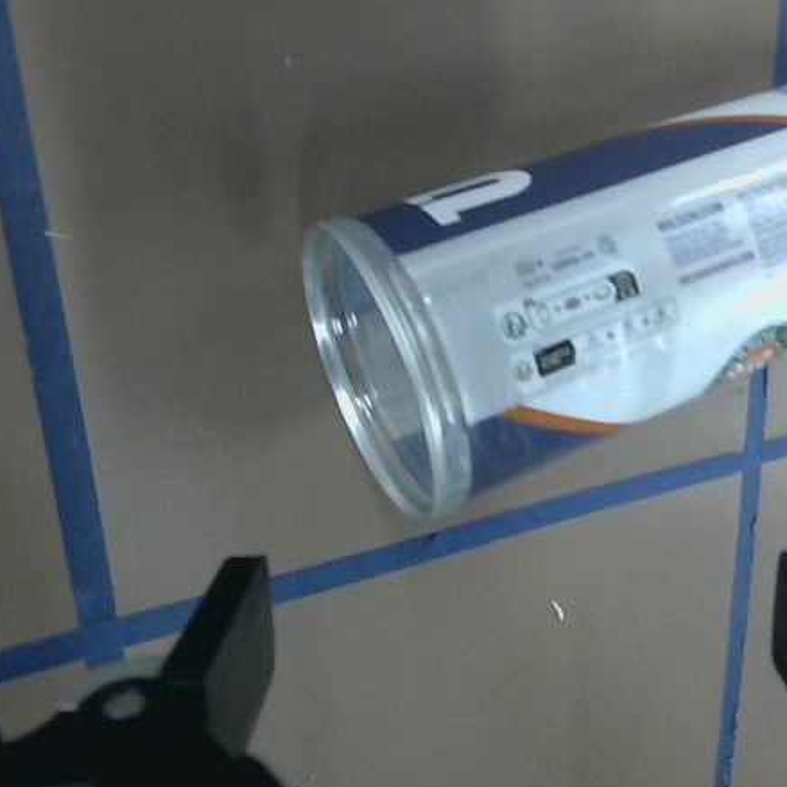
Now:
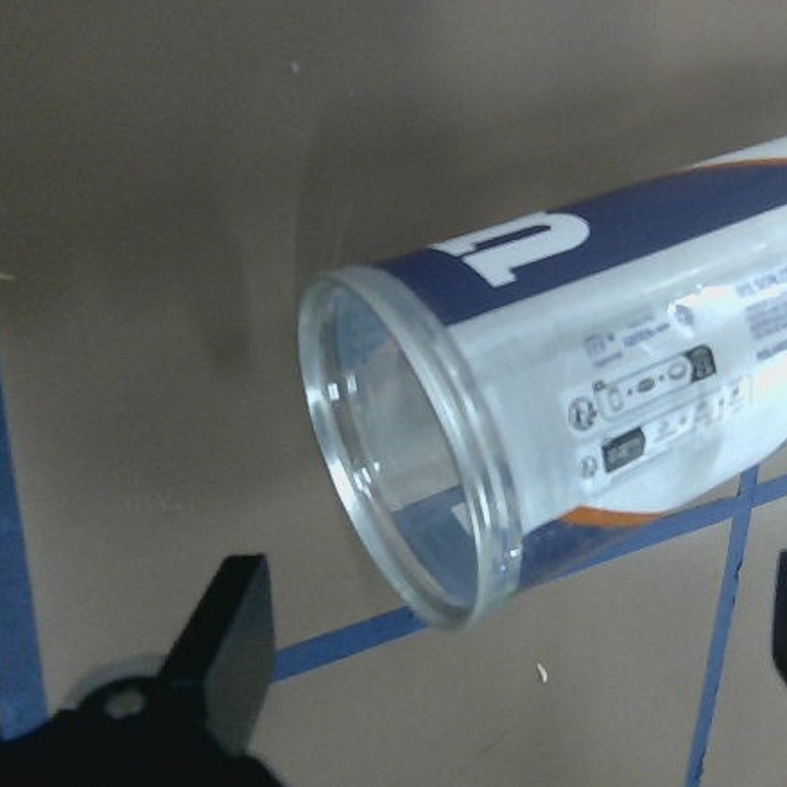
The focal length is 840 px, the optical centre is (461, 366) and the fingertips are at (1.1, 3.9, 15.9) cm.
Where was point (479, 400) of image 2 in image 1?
[425, 316]
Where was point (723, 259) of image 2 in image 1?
[646, 198]
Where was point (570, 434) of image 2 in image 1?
[504, 342]
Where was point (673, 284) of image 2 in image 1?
[597, 219]
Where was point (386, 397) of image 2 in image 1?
[383, 332]
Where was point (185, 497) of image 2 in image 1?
[221, 425]
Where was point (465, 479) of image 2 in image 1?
[415, 383]
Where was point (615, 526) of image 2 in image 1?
[557, 428]
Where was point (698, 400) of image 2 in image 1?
[624, 318]
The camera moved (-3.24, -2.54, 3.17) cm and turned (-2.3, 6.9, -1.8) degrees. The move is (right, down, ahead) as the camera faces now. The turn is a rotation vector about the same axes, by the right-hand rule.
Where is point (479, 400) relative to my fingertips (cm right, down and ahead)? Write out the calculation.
Match in image 1: (425, 316)
Lens distortion: small
Corrected for the turn = (425, 316) rotated by (2.3, -6.9, 1.8) degrees = (325, 278)
Disparity in x = 325 - 479 = -154 px
Pixels from centre = 325 - 461 = -136 px
Depth = (focal length * move right - pixels from centre * move ahead) / disparity = (840 * (-3.24) - (-136) * 3.17) / (-154) = (-2721.6 - (-431.12)) / (-154) = -2290.48 / (-154) = 14.9 cm
Right of the camera = (x - centre x) * depth / focal length = (479 - 461) * 14.9 / 840 = 0.3 cm
Down from the camera = (y - centre y) * depth / focal length = (400 - 366) * 14.9 / 840 = 0.6 cm
From the fingertips = (right, down, depth) - fingertips = (0.3, 0.6, 14.9) - (1.1, 3.9, 15.9) = (-0.8, -3.3, -1.0) cm
Between the fingers? no
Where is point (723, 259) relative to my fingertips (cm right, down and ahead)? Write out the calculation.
Match in image 1: (646, 198)
Lens distortion: small
Corrected for the turn = (646, 198) rotated by (2.3, -6.9, 1.8) degrees = (549, 170)
Disparity in x = 549 - 723 = -174 px
Pixels from centre = 549 - 461 = 88 px
Depth = (focal length * move right - pixels from centre * move ahead) / disparity = (840 * (-3.24) - 88 * 3.17) / (-174) = (-2721.6 - 278.96) / (-174) = -3000.56 / (-174) = 17.2 cm
Right of the camera = (x - centre x) * depth / focal length = (723 - 461) * 17.2 / 840 = 5.4 cm
Down from the camera = (y - centre y) * depth / focal length = (259 - 366) * 17.2 / 840 = -2.2 cm
From the fingertips = (right, down, depth) - fingertips = (5.4, -2.2, 17.2) - (1.1, 3.9, 15.9) = (4.3, -6.1, 1.3) cm
Between the fingers? no
